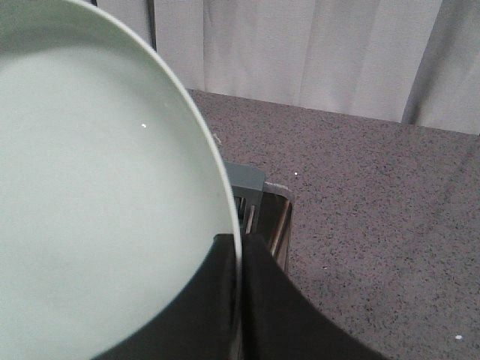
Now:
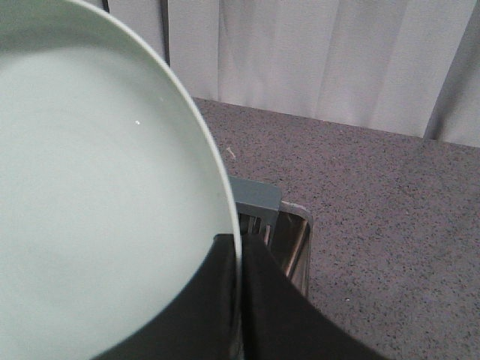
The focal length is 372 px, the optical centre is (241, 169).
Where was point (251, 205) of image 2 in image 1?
[236, 186]
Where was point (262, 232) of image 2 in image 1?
[247, 213]
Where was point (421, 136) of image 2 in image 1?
[399, 121]
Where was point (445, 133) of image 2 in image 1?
[421, 117]
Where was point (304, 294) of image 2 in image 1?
[285, 264]
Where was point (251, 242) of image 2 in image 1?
on the gripper
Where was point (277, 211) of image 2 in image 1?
[260, 191]
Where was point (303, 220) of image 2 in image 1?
[285, 199]
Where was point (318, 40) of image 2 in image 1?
[298, 29]
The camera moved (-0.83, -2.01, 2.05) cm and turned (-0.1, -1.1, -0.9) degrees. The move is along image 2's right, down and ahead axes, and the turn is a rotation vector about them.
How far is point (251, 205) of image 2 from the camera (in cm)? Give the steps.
Same point in image 1: (236, 186)
Lens distortion: small
With the camera's turn undone = (236, 186) rotated by (0.1, 1.1, 0.9) degrees = (243, 185)
Parallax in y = 185 - 205 = -20 px
Pixels from centre = 185 - 169 = 16 px
Depth = (focal length × move down - pixels from centre × move ahead) / parallax = (372 × (-2.01) - 16 × 2.05) / (-20) = (-747.72 - 32.8) / (-20) = -780.52 / (-20) = 39.0 cm
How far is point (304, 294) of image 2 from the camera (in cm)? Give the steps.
Same point in image 1: (285, 264)
Lens distortion: small
With the camera's turn undone = (285, 264) rotated by (0.1, 1.1, 0.9) degrees = (291, 264)
Parallax in y = 264 - 294 = -30 px
Pixels from centre = 264 - 169 = 95 px
Depth = (focal length × move down - pixels from centre × move ahead) / parallax = (372 × (-2.01) - 95 × 2.05) / (-30) = (-747.72 - 194.75) / (-30) = -942.47 / (-30) = 31.4 cm
